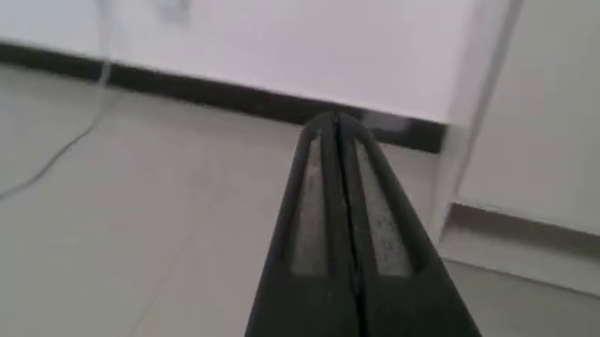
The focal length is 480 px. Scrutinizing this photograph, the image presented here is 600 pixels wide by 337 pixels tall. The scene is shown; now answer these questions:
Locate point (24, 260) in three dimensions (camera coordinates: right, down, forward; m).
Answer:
(-0.428, 0.142, 0.736)

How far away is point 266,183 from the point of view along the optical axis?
84.8 cm

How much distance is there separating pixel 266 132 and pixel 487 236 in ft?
1.437

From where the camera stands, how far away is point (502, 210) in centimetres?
64.5

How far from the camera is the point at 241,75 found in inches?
36.84

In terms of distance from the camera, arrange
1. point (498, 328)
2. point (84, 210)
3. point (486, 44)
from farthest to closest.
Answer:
point (84, 210) > point (498, 328) > point (486, 44)

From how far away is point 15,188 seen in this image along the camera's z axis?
838 mm

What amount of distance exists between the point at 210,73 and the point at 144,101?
0.522 feet

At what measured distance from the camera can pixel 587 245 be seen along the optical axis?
742 millimetres

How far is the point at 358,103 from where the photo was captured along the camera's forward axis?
0.900m

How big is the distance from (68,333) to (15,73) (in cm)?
68.6

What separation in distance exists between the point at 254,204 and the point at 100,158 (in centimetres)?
31.4

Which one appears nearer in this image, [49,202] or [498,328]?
[498,328]

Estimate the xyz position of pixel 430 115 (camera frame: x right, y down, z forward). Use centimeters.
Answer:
(23.7, -9.8, 87.5)

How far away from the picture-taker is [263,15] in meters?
0.839

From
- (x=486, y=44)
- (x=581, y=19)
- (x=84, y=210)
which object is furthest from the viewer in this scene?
(x=84, y=210)

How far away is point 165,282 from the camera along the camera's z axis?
0.714 meters

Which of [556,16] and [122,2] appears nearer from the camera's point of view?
[556,16]

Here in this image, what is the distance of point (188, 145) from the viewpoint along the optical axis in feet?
2.976

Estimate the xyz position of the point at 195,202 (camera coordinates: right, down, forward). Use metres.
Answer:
(-0.180, 0.059, 0.818)

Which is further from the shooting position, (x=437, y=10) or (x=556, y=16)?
(x=437, y=10)

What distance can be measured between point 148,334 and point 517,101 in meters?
0.555

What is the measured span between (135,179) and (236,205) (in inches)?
7.67
